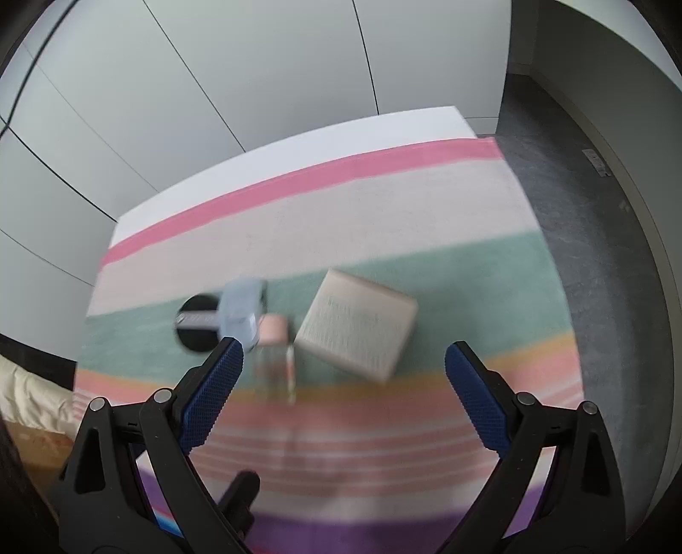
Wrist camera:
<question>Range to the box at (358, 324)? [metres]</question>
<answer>approx. 0.124 metres</answer>
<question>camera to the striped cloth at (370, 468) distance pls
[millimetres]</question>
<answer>approx. 134 millimetres</answer>
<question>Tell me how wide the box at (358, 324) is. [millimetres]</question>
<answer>approx. 50 millimetres</answer>
